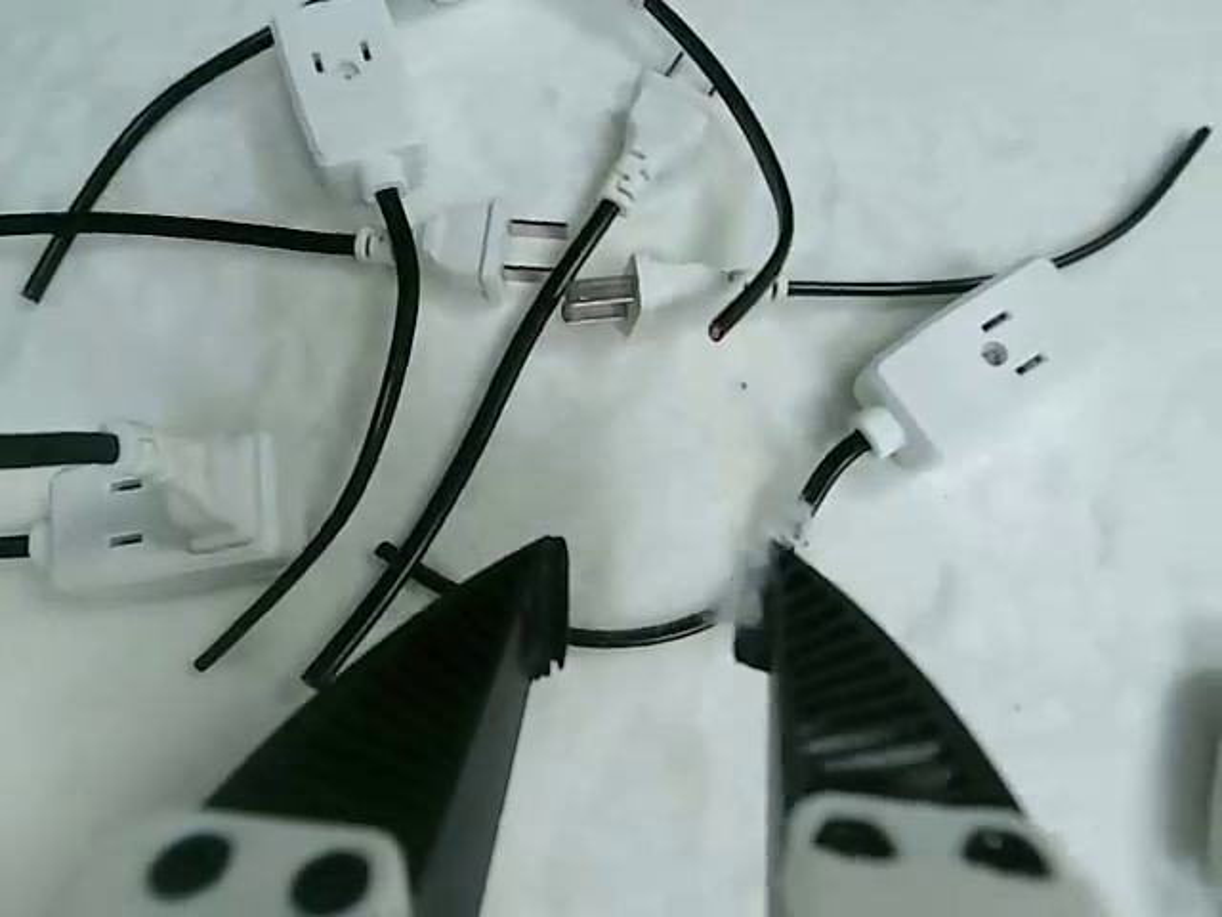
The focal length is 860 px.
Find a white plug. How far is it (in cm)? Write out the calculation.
Position in the image: (337, 48)
Edges: (298, 116), (410, 81)
Apparent size = sqrt((410 - 298)^2 + (116 - 81)^2) = 117 px
True size ≈ 2.8 cm
Distance = focal length * true size / apparent size = 860 * 2.8 / 117 = 20.6 cm
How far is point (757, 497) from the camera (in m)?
0.199
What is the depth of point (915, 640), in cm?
18.9
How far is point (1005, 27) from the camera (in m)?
0.241
